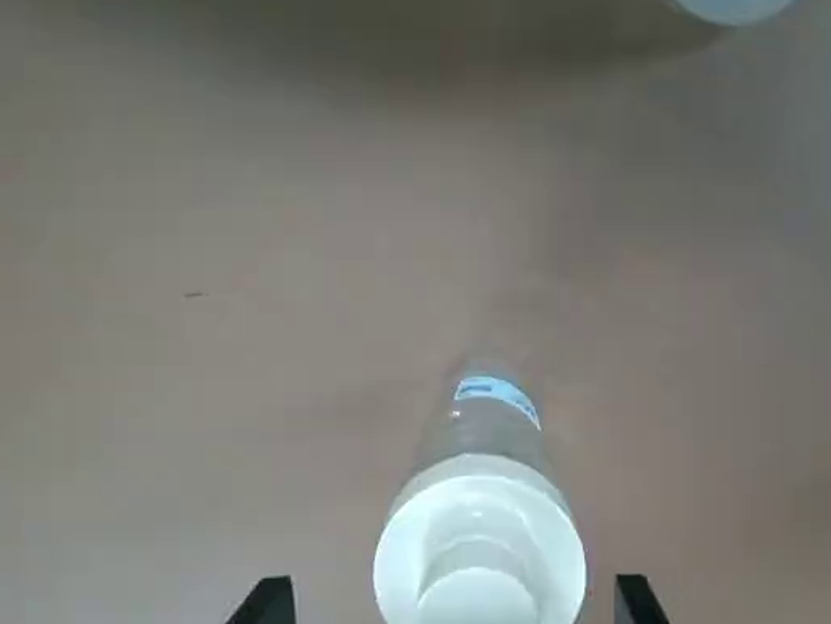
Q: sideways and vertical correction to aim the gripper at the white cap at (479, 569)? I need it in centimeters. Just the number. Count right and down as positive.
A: (+0.5, -1.3)
